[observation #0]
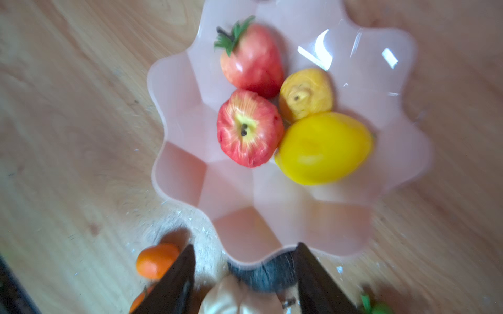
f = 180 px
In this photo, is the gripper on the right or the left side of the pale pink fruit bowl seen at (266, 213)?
left
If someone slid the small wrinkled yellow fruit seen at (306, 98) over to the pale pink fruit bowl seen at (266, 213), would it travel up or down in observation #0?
down
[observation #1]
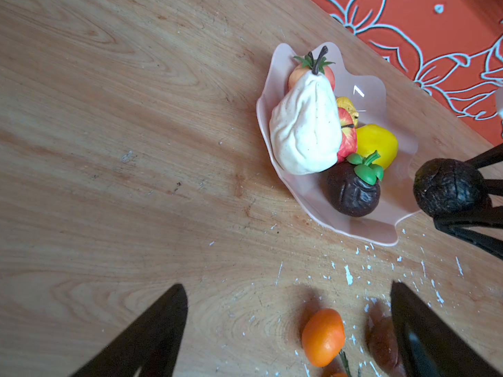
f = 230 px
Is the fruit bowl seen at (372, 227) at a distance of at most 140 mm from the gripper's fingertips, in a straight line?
No
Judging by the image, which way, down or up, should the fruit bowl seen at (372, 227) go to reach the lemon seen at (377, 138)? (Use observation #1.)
up
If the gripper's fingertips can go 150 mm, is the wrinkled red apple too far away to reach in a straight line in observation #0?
No
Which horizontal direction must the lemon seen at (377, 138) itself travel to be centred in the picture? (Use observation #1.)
left
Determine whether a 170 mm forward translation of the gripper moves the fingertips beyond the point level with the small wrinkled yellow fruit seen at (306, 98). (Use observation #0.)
Yes
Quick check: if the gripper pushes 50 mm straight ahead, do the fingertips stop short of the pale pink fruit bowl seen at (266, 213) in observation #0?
Yes
